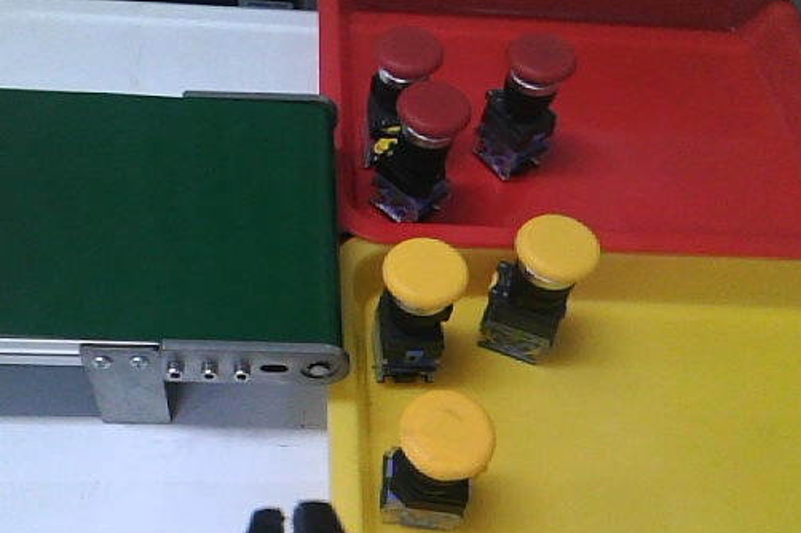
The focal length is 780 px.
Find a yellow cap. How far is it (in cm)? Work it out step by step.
Location: (447, 436)
Edges: (401, 435), (493, 435)
Span in pixels = 493 - 401 = 92 px
Actual span ~ 3.6 cm
Distance from the camera = focal length * actual span / span in pixels = 780 * 3.6 / 92 = 30.5 cm
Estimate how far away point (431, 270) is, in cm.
34.3
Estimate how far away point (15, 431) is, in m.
0.378
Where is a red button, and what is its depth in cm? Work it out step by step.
Location: (409, 51)
Edges: (378, 62), (438, 42)
Span in pixels = sqrt((438 - 378)**2 + (62 - 42)**2) = 63 px
Actual span ~ 3.5 cm
Distance from the camera = focal length * actual span / span in pixels = 780 * 3.5 / 63 = 43.3 cm
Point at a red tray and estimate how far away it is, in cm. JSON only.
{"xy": [674, 155], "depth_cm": 49.4}
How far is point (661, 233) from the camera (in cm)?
42.0
